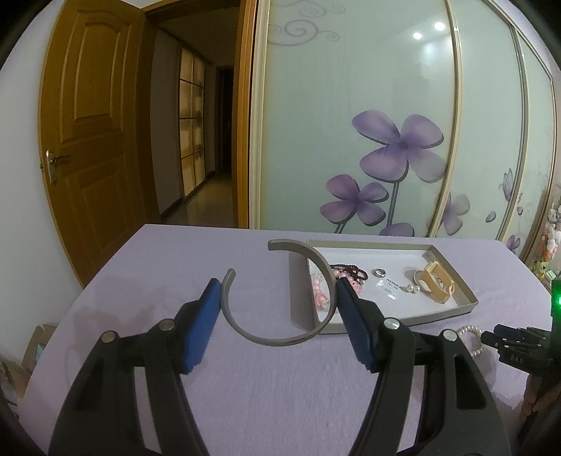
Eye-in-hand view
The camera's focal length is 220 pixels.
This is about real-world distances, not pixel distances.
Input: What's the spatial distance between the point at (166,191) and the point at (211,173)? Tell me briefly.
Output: Roughly 164.6 centimeters.
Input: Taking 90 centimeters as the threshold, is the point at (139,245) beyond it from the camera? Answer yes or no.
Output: no
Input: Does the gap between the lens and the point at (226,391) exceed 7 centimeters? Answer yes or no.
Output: yes
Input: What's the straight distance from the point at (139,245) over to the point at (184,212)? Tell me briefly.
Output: 219.6 centimeters or so.
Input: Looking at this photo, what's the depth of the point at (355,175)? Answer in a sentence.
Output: It's roughly 73.4 centimeters from the lens.
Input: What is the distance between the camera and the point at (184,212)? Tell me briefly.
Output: 239.4 centimeters, roughly.
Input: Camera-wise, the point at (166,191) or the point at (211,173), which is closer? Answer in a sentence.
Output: That's the point at (166,191).
